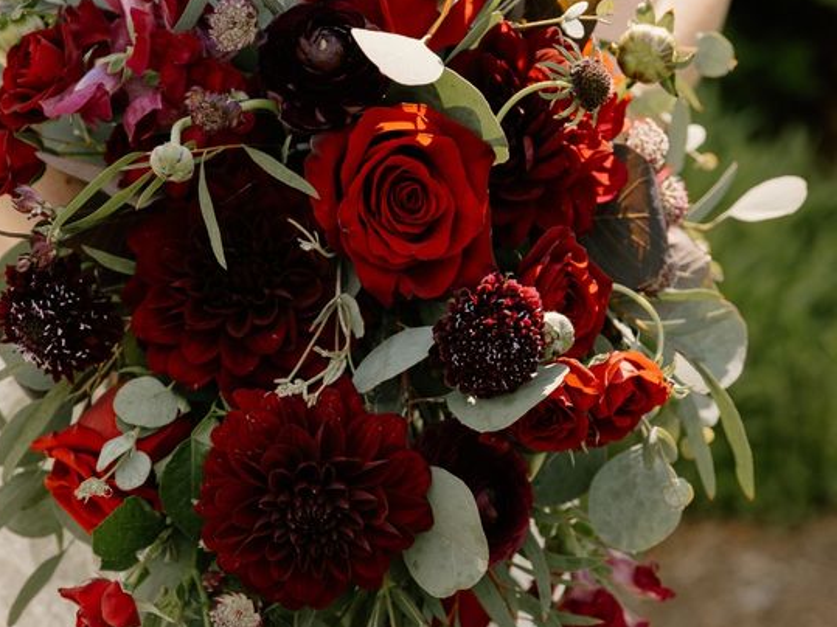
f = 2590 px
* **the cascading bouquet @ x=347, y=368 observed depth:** 120 centimetres
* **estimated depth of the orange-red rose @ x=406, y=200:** 115 centimetres
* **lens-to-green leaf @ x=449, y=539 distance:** 116 centimetres
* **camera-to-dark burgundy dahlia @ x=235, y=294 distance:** 117 centimetres
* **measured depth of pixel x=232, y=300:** 117 centimetres
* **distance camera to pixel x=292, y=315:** 117 centimetres
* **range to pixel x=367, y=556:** 114 centimetres
